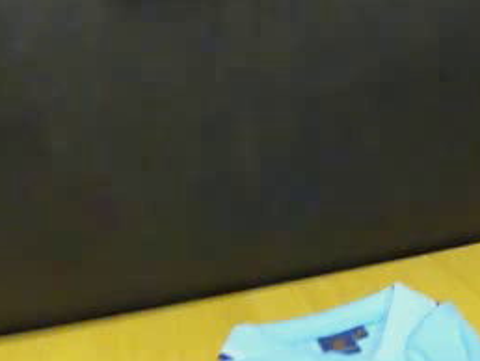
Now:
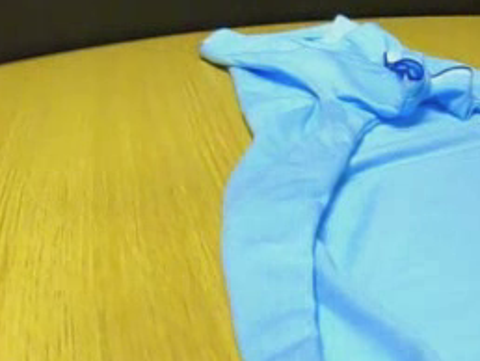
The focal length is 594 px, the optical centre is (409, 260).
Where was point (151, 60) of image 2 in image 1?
out of view
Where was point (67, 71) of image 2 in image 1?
out of view
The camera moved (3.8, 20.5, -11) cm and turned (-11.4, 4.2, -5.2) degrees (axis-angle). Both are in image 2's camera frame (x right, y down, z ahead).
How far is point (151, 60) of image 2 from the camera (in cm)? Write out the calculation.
Match in image 1: out of view, so can't triangulate
Depth ~ 50.2 cm
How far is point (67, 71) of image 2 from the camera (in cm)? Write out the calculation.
Match in image 1: out of view, so can't triangulate
Depth ~ 47.5 cm
